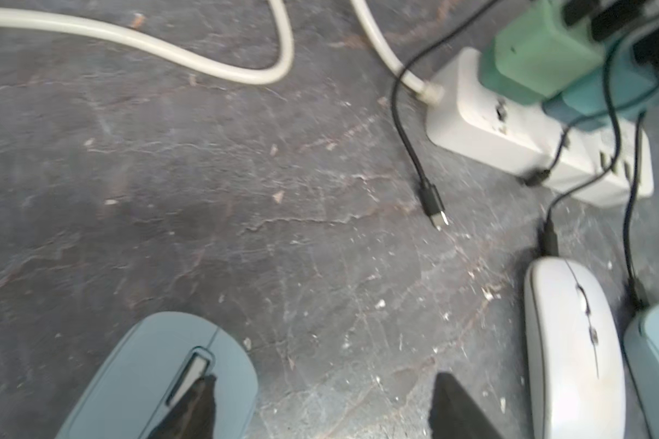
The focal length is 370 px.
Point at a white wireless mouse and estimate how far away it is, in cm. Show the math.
Position in the image: (571, 328)
Opposite edges: (529, 371), (623, 365)
Span in the image = √((623 - 529)² + (371 - 365)²) = 94 px
Physical span ≈ 5.2 cm
Depth = focal length · physical span / span in the image = 370 · 5.2 / 94 = 20.5 cm
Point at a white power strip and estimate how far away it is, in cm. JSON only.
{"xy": [501, 132], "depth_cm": 20.9}
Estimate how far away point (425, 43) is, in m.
0.247
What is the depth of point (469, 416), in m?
0.077
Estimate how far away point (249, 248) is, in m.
0.177
